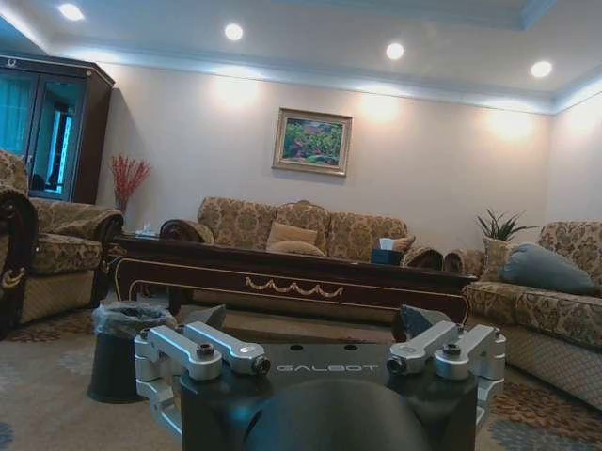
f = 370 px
Operator: How far is the point at x=546, y=237 away from the table near x=291, y=273?
Robot: approx 2.12 m
Operator: Depth reading at the table near x=291, y=273?
Robot: Its depth is about 1.77 m.
Operator: Is distance camera to the point at x=197, y=194 smaller than 2 m? Reply YES or NO.
Robot: NO
Operator: Which is closer: the point at x=100, y=314, the point at x=423, y=117?
Robot: The point at x=100, y=314 sits closer.
Operator: Find the depth of the point at x=76, y=120.
Robot: I'd say 3.56 m.
